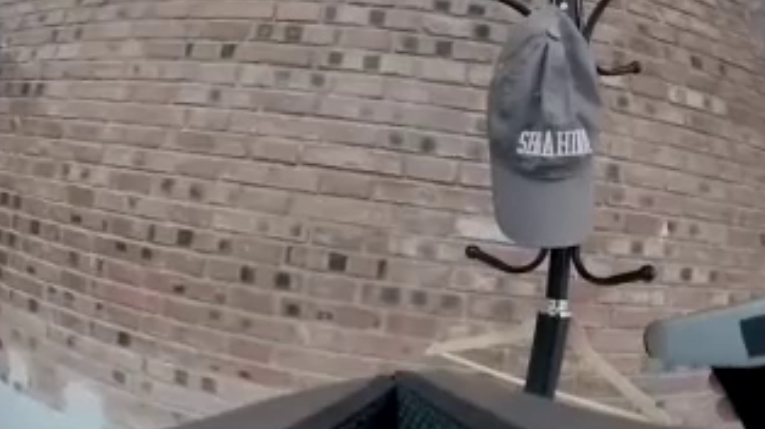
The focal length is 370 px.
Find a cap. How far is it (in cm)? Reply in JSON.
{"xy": [544, 103], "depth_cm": 38.2}
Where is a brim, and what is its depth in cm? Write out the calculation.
Location: (537, 213)
Edge pixels: (496, 206), (594, 204)
Size in pixels = sqrt((594 - 496)^2 + (206 - 204)^2) = 98 px
Real size ≈ 12.0 cm
Distance from the camera = focal length * real size / size in pixels = 370 * 12.0 / 98 = 45.3 cm
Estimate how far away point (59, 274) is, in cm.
83.8
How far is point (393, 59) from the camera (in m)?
0.876
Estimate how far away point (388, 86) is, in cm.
87.2
